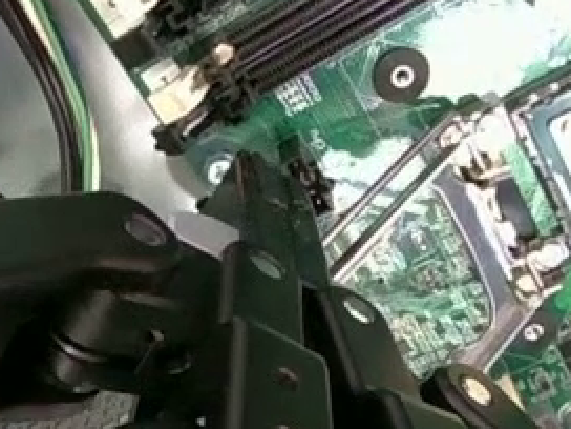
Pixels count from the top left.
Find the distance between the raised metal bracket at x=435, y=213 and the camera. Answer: Approximately 196 mm.
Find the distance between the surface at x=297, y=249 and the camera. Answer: Approximately 139 mm.
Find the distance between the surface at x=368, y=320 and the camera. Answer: Approximately 131 mm.
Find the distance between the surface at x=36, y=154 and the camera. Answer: Approximately 196 mm.
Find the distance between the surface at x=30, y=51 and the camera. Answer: Approximately 172 mm.
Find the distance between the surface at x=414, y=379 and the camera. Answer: Approximately 122 mm.
